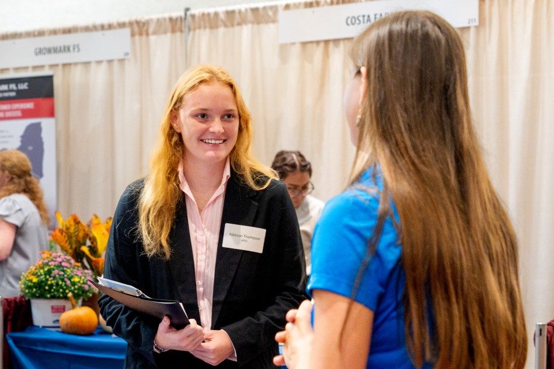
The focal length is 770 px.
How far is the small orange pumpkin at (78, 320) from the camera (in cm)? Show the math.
Edge pixels: (59, 320), (98, 320)
Real span ≈ 20.0 cm
Span in pixels = 98 − 59 = 39 px
Depth = focal length × real span ÷ span in pixels = 770 × 20.0 ÷ 39 = 394.9 cm
